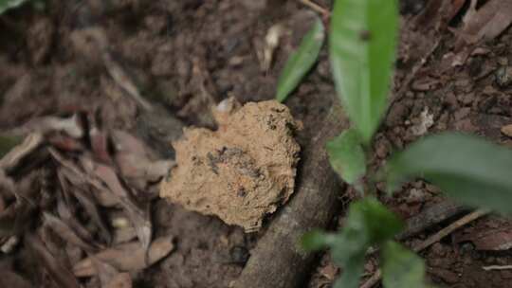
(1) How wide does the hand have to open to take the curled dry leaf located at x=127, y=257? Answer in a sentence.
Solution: The width across the curled dry leaf located at x=127, y=257 works out to 1.7 cm.
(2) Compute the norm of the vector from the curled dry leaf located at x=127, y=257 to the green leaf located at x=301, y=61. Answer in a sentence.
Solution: distance from the curled dry leaf located at x=127, y=257 to the green leaf located at x=301, y=61 is roughly 16.4 cm
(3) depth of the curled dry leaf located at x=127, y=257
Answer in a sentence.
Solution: The curled dry leaf located at x=127, y=257 appears at a camera distance of 45.9 cm.
